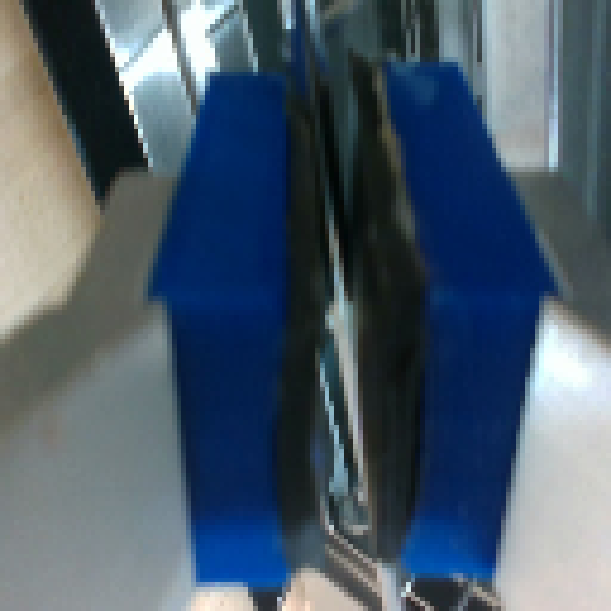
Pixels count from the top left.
[request] What distance is the spot at pixel (7, 198) from the camera at?
[reply] 14.4 centimeters.
[request] distance the spot at pixel (7, 198) and the spot at pixel (2, 274)
[reply] 1.4 centimeters.
[request] What's the distance from my viewpoint to the spot at pixel (2, 274)?
[reply] 14.5 centimeters.
